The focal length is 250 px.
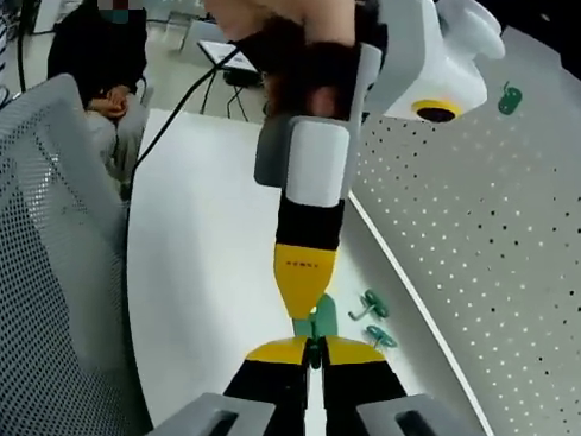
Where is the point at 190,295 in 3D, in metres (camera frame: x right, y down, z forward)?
(-0.098, 0.074, 0.222)

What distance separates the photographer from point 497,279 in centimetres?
23.4

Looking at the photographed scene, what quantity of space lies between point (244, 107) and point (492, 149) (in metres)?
2.834

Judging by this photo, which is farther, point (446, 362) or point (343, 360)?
point (446, 362)

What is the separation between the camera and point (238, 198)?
1.150ft

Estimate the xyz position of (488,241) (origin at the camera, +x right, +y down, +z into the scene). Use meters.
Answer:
(0.254, 0.031, 0.249)

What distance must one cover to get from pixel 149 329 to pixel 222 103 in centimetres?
258.9

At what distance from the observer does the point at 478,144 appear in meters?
0.262

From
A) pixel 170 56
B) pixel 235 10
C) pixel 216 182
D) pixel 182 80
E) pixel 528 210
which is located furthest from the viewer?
pixel 170 56

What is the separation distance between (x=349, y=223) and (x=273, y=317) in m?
0.234

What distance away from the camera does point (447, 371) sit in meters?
0.259

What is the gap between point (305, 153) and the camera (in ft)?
0.283

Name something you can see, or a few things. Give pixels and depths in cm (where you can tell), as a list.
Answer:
- grey mesh chair [24, 283]
- seated person [105, 45]
- green plate [324, 314]: 12.6 cm

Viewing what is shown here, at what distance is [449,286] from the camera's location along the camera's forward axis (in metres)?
0.295

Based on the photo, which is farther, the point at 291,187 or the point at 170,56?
the point at 170,56

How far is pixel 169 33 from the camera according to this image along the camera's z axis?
3.323 meters

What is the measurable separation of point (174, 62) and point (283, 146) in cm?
356.5

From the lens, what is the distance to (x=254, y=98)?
3048 millimetres
